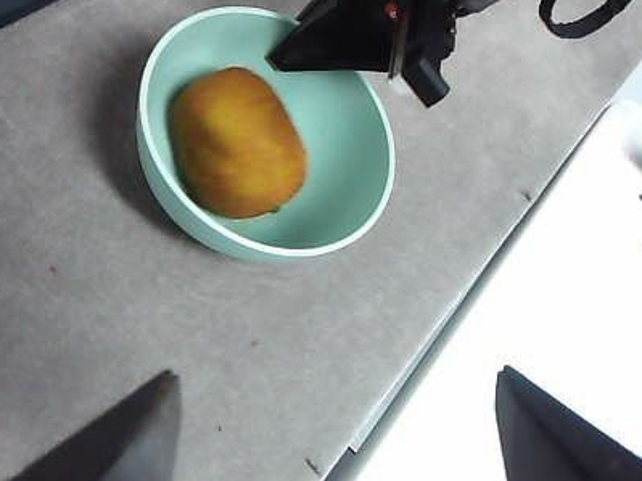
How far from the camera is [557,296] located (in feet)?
1.408

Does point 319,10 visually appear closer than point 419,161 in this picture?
Yes

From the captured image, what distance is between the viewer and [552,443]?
0.094 m

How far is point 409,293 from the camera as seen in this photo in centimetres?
38.6

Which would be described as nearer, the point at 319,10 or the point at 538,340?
the point at 319,10

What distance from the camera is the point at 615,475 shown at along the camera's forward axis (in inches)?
3.36

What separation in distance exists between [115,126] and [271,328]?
121 millimetres

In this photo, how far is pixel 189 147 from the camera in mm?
328

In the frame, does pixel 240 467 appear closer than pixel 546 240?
Yes

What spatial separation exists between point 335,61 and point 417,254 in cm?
11.5

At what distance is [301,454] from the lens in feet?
1.077

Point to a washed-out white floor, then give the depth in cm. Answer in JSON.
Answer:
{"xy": [586, 357], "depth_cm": 42.1}

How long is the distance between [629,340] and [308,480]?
229 millimetres

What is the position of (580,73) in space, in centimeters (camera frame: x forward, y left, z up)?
(52.0, -18.7, 12.1)

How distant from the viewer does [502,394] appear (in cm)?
11.5

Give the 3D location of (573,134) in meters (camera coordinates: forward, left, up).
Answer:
(0.492, -0.172, 0.072)

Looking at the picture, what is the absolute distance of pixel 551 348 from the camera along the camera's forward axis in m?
0.413
